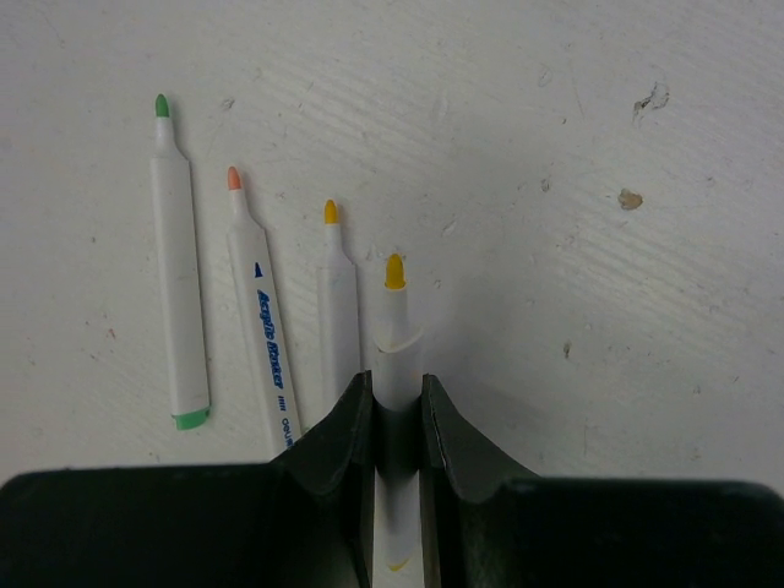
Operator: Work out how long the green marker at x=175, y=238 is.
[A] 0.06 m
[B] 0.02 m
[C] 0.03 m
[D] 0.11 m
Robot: [D] 0.11 m
